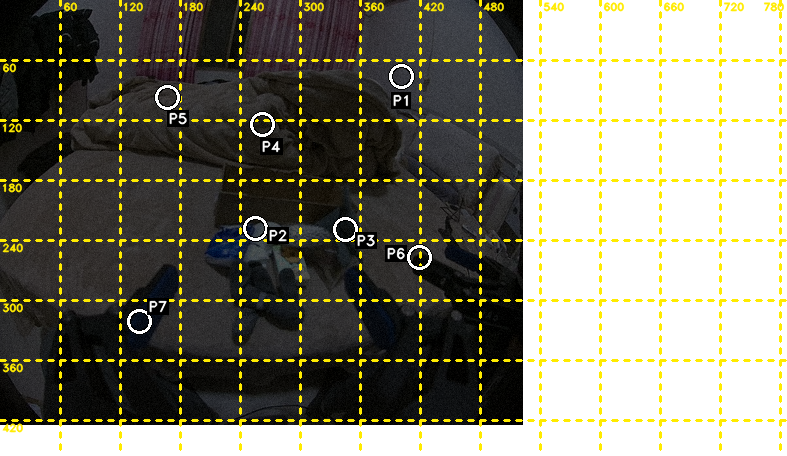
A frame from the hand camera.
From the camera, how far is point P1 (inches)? Around 56.7 in.
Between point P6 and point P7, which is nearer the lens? Point P7 sits closer.
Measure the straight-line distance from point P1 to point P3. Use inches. Somewhere around 94.9 in.
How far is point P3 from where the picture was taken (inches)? Roughly 11.9 in from the viewpoint.
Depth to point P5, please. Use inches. It's about 21.2 in away.
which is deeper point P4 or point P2 Point P4 is further away.
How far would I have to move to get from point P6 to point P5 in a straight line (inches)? Just about 28.8 in.
